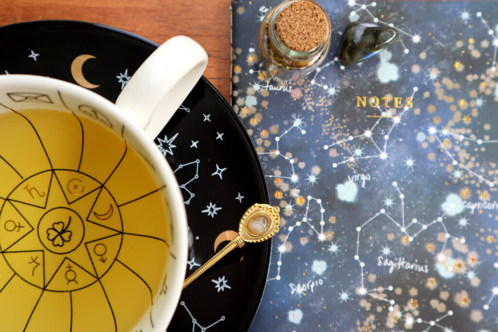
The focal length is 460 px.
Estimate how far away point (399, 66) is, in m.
0.244
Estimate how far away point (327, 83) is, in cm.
24.2
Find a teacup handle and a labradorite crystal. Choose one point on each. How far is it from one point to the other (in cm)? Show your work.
Teacup handle: pixel (162, 83), depth ≈ 15.5 cm
Labradorite crystal: pixel (365, 41), depth ≈ 23.2 cm
Offset in the image plane ≈ 9.4 cm
Depth offset = 23.2 − 15.5 = 7.7 cm
Total distance = √(offset in the image plane² + depth offset²) = √(9.4² + 7.7²) = 12.2 cm
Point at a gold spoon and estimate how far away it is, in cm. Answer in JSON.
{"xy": [248, 233], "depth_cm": 20.7}
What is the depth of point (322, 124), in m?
0.242
